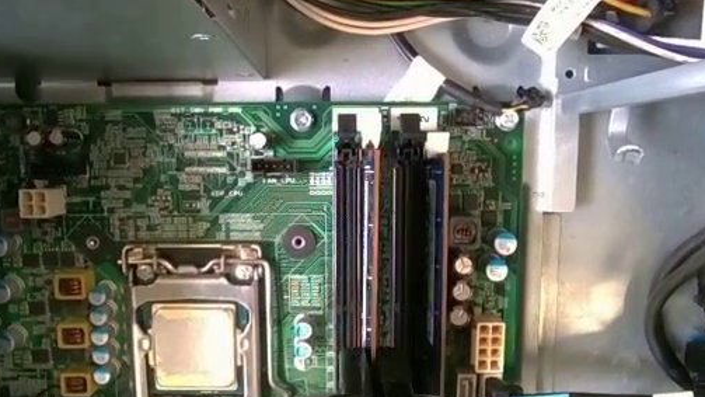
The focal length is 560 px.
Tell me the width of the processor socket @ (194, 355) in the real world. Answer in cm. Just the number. 3.1
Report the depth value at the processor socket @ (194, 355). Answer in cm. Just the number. 20.1
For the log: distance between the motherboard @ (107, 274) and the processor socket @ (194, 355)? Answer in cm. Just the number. 4.3
